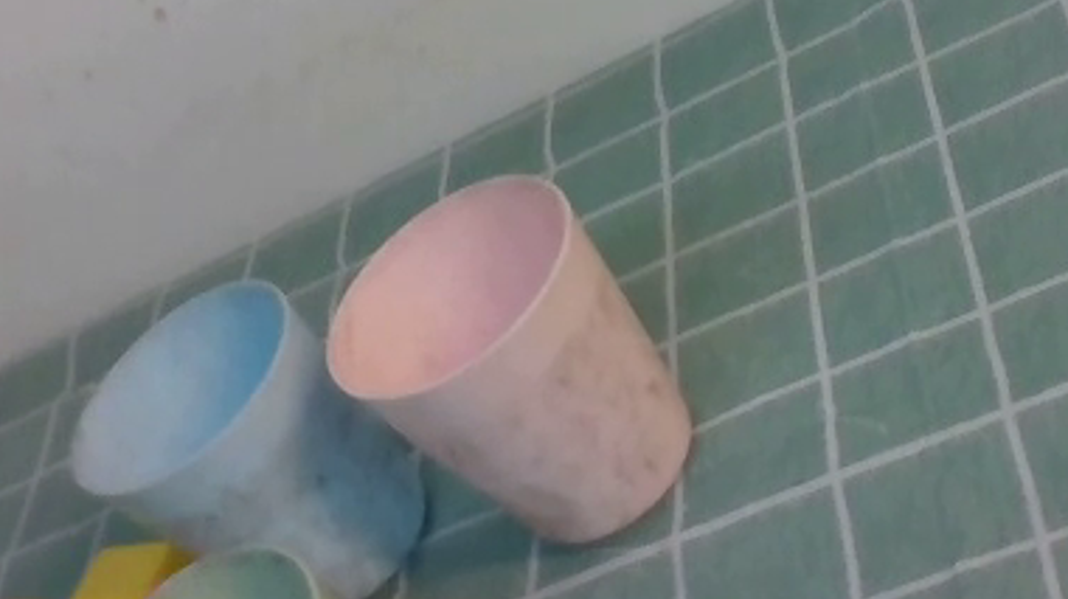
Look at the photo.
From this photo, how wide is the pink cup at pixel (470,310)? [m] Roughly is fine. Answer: 0.06
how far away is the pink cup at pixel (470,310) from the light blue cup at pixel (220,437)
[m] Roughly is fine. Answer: 0.08
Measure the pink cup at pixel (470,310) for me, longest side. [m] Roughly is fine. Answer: 0.10
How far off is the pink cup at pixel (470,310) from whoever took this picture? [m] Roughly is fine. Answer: 0.47
